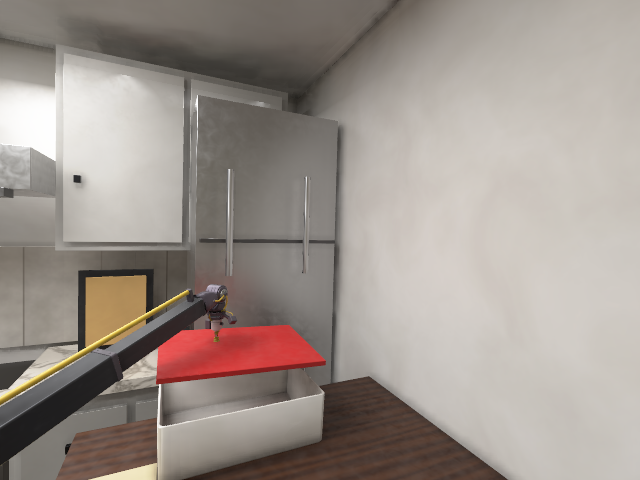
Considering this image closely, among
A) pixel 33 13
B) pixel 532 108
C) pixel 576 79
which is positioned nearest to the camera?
pixel 576 79

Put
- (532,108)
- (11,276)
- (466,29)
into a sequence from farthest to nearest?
(11,276)
(466,29)
(532,108)

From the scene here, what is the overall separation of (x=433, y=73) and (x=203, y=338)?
141.3 cm

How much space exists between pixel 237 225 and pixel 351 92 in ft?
3.390

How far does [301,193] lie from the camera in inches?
76.84

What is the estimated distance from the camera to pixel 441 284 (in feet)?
4.249

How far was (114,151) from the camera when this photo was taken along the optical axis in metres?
1.845

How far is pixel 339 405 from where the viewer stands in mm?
1446

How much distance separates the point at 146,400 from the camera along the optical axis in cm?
172.5

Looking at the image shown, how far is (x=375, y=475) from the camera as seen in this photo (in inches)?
40.86

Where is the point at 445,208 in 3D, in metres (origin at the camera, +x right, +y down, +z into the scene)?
(0.490, -0.123, 1.281)

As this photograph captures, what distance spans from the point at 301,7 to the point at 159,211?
4.426 feet

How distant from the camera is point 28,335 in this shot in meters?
2.043

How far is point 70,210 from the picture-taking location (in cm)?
177.1

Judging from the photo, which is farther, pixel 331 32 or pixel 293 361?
pixel 331 32

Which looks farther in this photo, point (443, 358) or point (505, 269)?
point (443, 358)

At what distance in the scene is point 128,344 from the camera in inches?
35.40

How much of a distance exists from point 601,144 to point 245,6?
1.629 metres

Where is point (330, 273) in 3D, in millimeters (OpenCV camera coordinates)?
(66, 210, 2055)

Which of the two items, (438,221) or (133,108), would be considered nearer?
(438,221)

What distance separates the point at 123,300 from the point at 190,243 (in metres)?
0.543

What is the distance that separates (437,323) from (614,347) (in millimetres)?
577

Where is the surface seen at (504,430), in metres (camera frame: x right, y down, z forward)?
(0.590, 0.609, 1.048)
